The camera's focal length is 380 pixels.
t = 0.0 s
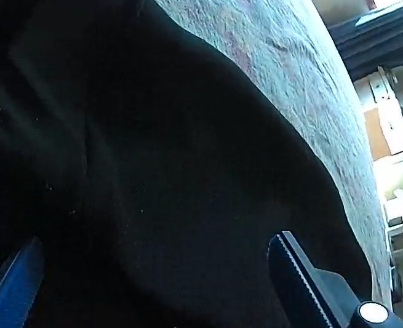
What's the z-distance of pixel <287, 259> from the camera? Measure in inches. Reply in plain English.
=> 4.3 inches, roughly.
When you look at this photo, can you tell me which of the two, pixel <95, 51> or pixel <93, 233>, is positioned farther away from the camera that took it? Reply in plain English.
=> Pixel <95, 51> is the more distant one.
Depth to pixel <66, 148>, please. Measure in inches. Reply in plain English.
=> Looks like 4.8 inches.
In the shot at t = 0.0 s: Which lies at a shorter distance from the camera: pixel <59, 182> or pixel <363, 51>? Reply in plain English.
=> pixel <59, 182>
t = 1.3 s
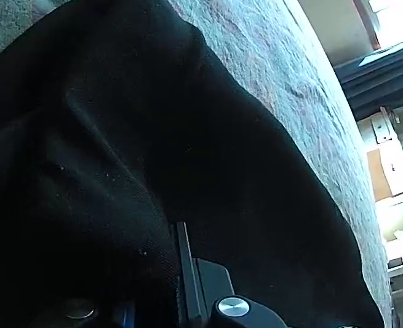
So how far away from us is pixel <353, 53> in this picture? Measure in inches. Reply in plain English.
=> About 127.6 inches from the camera.
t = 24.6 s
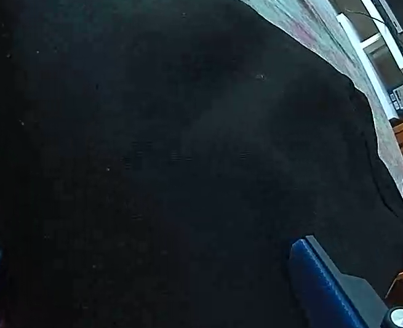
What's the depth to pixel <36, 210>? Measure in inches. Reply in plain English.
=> About 3.8 inches.
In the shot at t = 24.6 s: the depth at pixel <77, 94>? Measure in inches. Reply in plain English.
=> About 4.3 inches from the camera.
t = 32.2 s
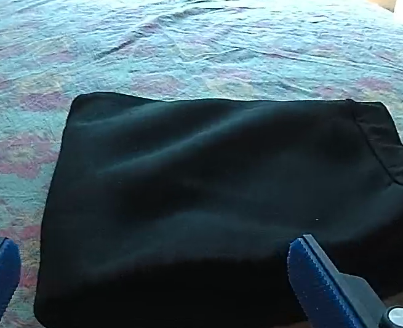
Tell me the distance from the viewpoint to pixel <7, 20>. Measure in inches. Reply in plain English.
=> I'd say 30.1 inches.
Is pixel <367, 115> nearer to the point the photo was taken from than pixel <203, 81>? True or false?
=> true
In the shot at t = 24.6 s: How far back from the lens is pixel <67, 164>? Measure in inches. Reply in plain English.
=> Approximately 4.0 inches.
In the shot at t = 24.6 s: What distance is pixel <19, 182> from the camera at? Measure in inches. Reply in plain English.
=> Pixel <19, 182> sits about 3.9 inches away.
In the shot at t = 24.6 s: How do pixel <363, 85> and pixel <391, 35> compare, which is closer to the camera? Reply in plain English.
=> I'd say pixel <363, 85>.
